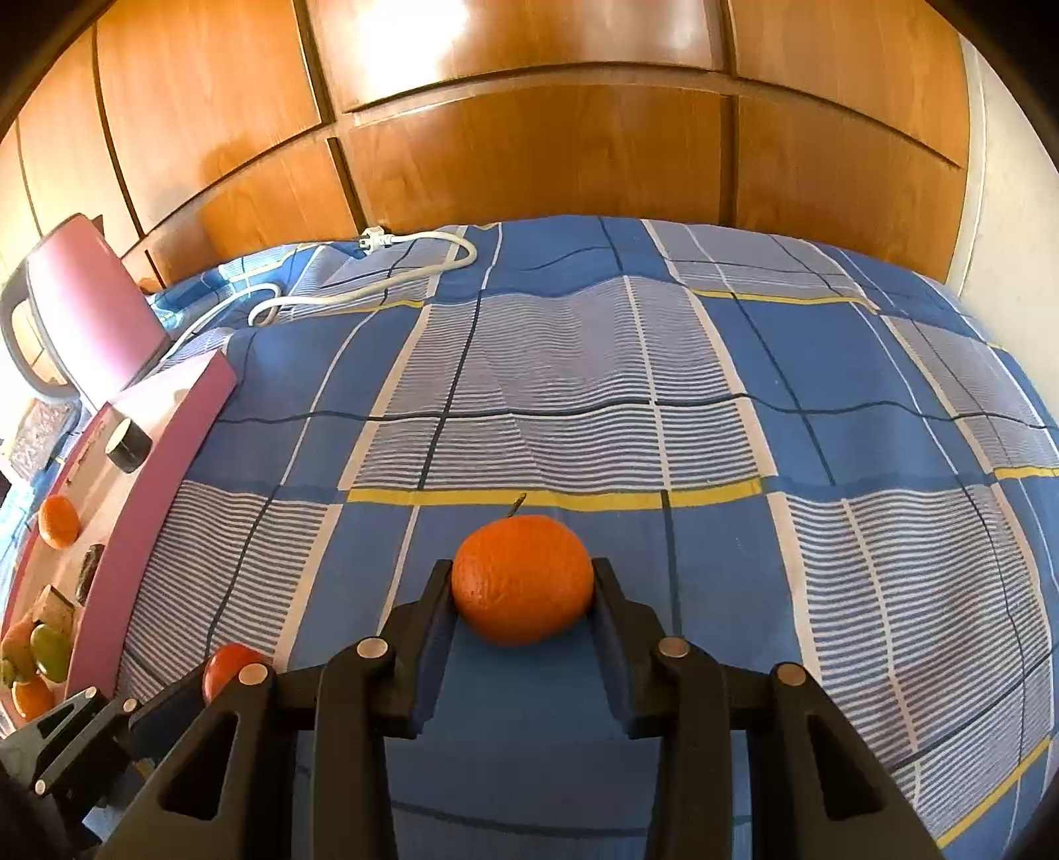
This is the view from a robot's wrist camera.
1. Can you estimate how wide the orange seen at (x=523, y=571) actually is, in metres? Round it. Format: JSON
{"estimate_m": 0.04}
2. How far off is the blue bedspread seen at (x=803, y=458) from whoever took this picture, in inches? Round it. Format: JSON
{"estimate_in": 5}
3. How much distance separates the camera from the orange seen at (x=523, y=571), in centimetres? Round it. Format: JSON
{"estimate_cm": 9}
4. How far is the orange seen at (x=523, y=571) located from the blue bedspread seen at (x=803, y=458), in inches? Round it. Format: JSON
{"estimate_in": 5}
